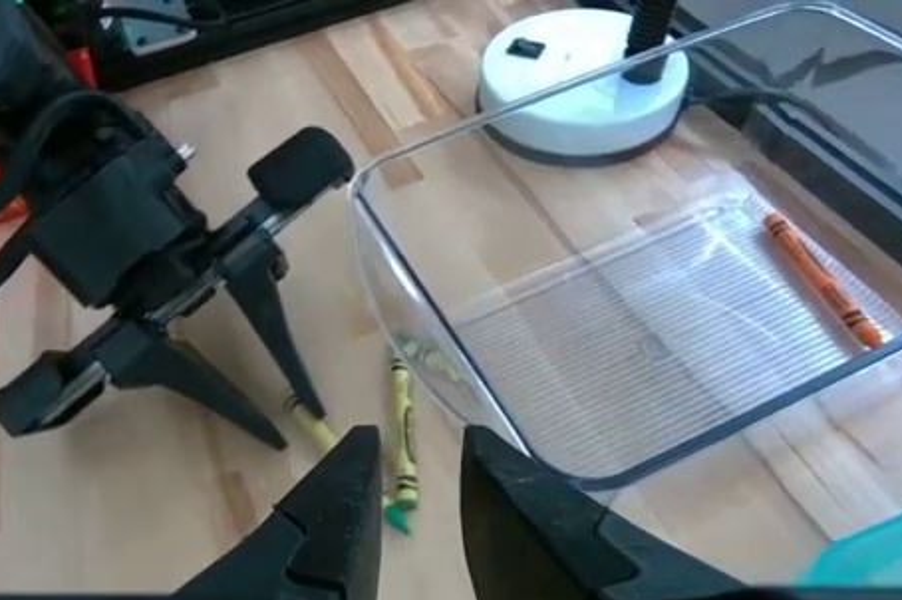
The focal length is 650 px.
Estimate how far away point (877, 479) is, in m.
0.259
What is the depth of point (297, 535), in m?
0.068
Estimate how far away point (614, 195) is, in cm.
36.9
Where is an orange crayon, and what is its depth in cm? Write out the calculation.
Pixel: (819, 279)
Opposite edges: (767, 215), (876, 347)
Size in the image = √((876 - 767)² + (347 - 215)²) = 171 px
Physical size ≈ 8.7 cm
Distance from the camera = focal length · physical size / size in the image = 650 · 8.7 / 171 = 33.1 cm
